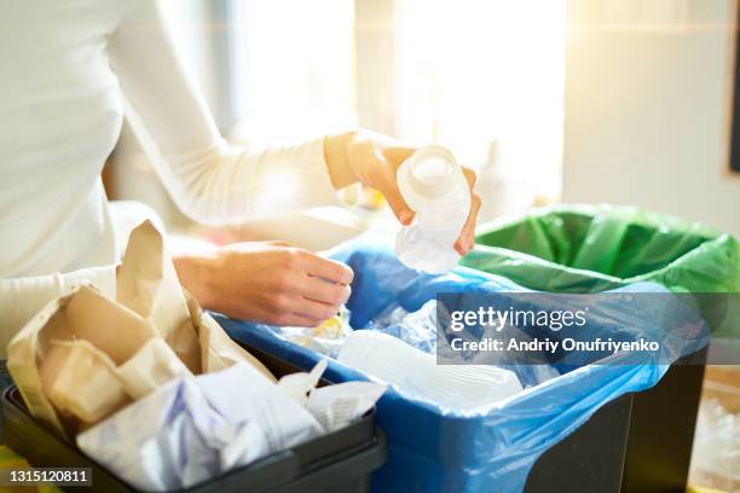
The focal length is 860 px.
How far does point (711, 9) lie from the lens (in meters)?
1.36

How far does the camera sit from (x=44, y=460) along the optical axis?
577 millimetres

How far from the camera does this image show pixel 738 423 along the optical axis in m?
1.14

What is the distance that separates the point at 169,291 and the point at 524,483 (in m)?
0.31

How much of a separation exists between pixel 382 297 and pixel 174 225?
163 cm

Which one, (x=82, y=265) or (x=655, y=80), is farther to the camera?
(x=655, y=80)

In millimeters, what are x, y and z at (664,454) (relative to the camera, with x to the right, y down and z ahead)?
(336, 238, 979)

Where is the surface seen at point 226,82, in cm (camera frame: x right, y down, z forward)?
(-40, -46, 241)

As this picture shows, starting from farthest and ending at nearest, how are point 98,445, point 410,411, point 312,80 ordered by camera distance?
point 312,80 → point 410,411 → point 98,445

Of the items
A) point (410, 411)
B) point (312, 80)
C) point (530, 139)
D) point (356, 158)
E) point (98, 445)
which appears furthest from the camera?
point (312, 80)

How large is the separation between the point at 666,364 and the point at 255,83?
183 centimetres

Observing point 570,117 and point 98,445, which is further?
point 570,117

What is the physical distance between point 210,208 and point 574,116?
2.64 feet

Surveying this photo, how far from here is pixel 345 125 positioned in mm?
2199

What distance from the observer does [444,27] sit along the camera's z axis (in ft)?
6.23

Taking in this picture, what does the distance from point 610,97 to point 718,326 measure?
65 centimetres

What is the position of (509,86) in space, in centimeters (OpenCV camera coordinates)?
(30, -34, 183)

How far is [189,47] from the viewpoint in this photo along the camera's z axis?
7.77ft

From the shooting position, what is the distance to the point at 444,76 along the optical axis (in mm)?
1961

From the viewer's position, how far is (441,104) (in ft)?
6.51

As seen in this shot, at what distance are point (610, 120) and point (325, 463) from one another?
118 cm

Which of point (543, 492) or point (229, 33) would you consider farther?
point (229, 33)

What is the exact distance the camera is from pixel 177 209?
252 centimetres
